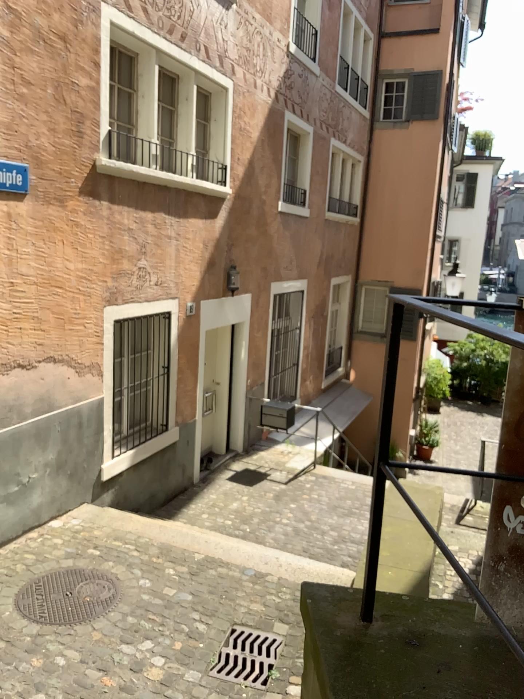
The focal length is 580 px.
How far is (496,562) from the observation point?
1.62 meters

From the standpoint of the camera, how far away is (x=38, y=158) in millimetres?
4535

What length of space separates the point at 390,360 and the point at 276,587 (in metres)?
3.39

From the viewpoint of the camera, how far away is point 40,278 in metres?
4.74

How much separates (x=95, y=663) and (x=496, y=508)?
284 cm

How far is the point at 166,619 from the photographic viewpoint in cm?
395

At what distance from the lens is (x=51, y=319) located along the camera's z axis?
4.90 metres

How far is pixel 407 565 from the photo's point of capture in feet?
13.3

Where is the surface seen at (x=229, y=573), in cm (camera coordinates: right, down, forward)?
(-26, 176, 455)

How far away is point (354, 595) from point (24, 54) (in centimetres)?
431

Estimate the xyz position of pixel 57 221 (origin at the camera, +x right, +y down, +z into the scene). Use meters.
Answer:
(-1.70, -1.04, 4.82)

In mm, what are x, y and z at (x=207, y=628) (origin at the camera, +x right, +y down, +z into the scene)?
(-370, 1861, 3871)

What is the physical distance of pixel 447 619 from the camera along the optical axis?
1.65 m

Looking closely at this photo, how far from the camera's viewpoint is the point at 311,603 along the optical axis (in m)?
1.67

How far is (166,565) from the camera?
464 cm
